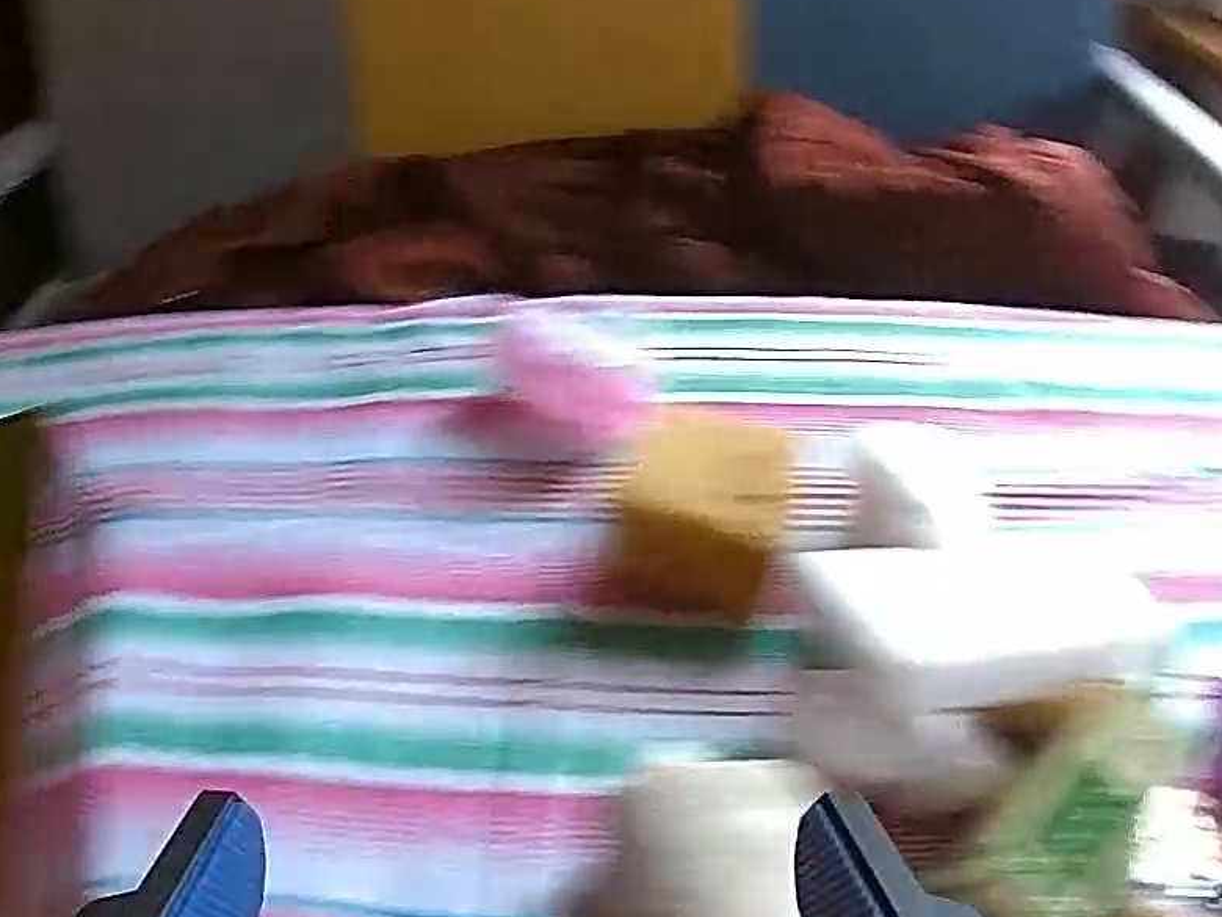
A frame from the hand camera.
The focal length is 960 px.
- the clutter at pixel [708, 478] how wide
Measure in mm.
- about 52 mm
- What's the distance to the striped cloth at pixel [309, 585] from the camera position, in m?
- about 0.322 m
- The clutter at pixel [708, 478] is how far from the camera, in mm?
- about 297 mm
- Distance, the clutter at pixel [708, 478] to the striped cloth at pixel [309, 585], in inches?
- about 5.4 in
